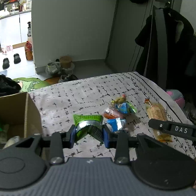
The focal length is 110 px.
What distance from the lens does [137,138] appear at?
0.090 metres

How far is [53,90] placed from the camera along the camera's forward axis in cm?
33.1

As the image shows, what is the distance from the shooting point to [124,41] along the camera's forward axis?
1.099m

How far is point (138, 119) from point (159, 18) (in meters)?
0.372

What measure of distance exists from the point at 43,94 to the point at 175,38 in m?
0.582

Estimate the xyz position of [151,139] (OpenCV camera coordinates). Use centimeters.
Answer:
(4.6, 3.5, 8.4)

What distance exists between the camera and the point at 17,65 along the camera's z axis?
1.221m

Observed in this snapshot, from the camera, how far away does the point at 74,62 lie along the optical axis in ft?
4.241

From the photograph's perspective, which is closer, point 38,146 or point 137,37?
point 38,146

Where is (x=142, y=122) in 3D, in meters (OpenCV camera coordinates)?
(0.125, 0.065, 0.287)

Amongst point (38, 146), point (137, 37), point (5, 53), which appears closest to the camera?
point (38, 146)

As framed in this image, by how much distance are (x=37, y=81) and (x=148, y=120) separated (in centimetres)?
109.4

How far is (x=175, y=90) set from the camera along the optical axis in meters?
0.347

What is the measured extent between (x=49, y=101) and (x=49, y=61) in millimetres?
1029

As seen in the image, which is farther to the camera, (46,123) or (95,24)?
(95,24)

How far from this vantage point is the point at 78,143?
23.1 centimetres

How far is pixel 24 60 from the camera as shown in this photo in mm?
1325

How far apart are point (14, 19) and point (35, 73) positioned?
4.828 feet

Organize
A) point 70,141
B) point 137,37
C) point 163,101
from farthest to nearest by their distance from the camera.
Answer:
point 137,37
point 163,101
point 70,141

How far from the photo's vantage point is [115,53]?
1281 mm

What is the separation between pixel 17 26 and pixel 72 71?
166.0 centimetres

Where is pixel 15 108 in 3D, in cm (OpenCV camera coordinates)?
(-18.0, 2.1, 19.6)

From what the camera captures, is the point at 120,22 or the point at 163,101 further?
the point at 120,22
